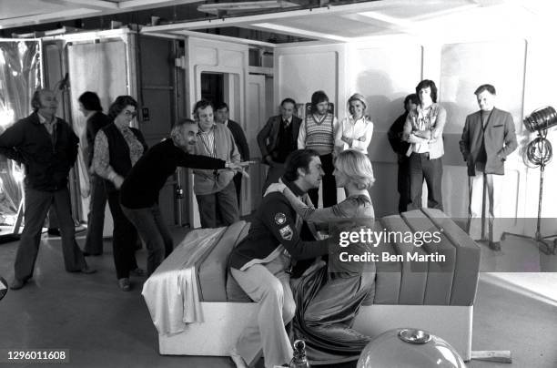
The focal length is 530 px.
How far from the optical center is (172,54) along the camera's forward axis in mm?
6363

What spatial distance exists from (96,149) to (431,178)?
141 inches

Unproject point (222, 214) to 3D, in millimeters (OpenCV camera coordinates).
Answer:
(-539, 294, 5086)

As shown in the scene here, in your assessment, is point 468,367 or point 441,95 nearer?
point 468,367

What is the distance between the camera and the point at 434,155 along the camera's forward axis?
5.89 metres

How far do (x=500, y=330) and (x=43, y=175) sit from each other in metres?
3.90

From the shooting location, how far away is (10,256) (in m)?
5.64

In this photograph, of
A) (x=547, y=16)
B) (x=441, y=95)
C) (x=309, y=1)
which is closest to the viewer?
(x=309, y=1)

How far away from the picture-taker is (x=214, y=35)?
250 inches

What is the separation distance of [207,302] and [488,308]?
223cm

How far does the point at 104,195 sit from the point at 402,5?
339 centimetres

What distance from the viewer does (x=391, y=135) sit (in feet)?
20.8

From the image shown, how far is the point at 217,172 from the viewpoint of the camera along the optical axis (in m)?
4.89

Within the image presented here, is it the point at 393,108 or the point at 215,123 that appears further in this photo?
the point at 393,108

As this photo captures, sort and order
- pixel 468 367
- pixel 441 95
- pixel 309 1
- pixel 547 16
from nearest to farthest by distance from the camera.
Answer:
pixel 468 367
pixel 309 1
pixel 547 16
pixel 441 95

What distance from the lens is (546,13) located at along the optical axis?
4961 mm

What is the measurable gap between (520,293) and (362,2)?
2.72 metres

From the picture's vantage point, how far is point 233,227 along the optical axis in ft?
13.6

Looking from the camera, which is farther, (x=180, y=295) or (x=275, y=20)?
(x=275, y=20)

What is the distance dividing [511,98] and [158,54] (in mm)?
4073

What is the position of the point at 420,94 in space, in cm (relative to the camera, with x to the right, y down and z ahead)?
(157, -99, 581)

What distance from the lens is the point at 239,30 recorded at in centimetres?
848

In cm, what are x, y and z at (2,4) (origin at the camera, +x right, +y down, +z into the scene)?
(-232, -151, 444)
